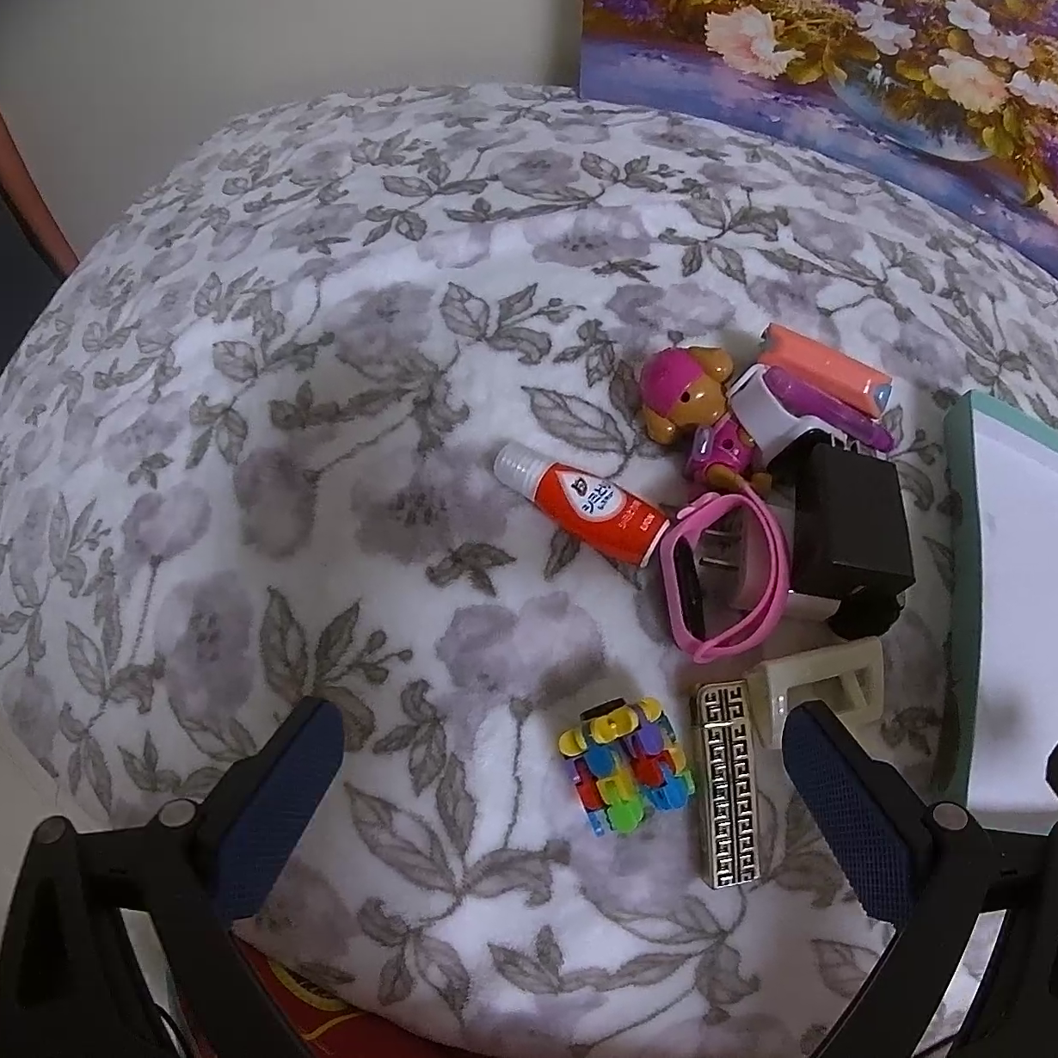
Ignoring the half of the frame that the pink watch is in, which half remains to look at, left or right?
Left.
If the camera panned right, would the pink watch's distance from the centre of the view grow?
No.
